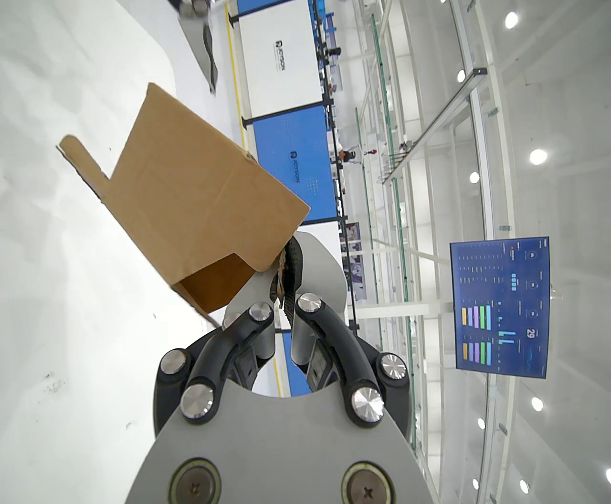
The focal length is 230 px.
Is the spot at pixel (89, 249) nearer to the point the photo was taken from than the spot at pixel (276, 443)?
no
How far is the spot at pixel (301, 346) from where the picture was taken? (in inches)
3.6 inches
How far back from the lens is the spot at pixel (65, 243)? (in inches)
10.8 inches
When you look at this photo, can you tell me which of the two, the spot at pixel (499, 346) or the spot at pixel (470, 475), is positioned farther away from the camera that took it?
the spot at pixel (470, 475)
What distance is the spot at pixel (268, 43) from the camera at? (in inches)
106.8 inches
